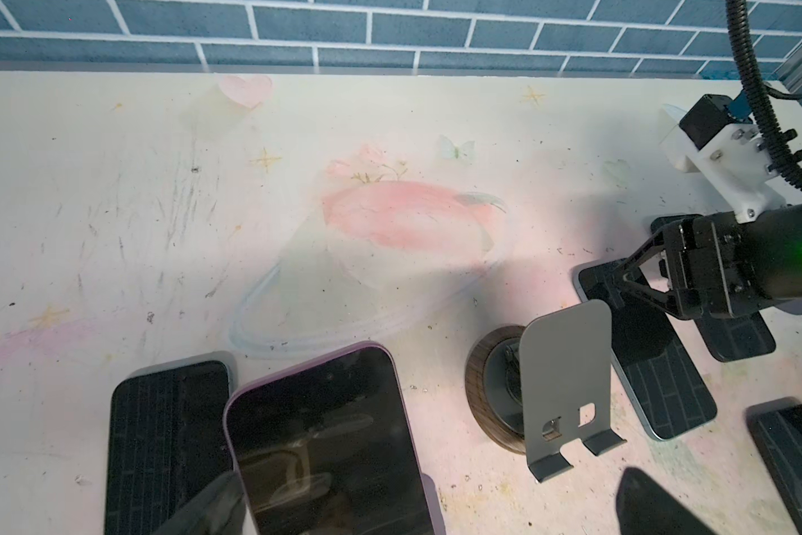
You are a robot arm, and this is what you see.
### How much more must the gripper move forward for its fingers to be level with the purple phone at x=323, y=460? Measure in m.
0.050

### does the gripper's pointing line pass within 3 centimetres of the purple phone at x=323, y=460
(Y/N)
N.

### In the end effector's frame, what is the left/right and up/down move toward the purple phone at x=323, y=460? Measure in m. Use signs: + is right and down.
-0.043, 0.053

